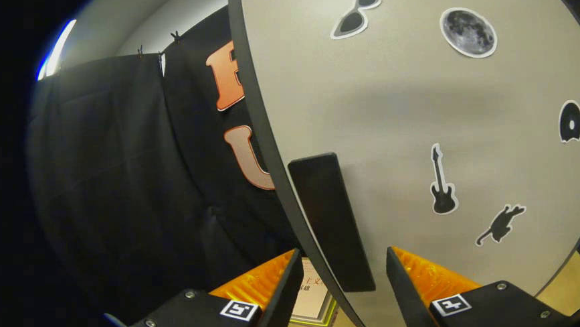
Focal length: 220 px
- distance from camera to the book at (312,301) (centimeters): 46.1
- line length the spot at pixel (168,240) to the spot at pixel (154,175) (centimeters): 31.8
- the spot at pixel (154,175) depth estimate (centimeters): 82.5
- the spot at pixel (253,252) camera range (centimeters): 93.4
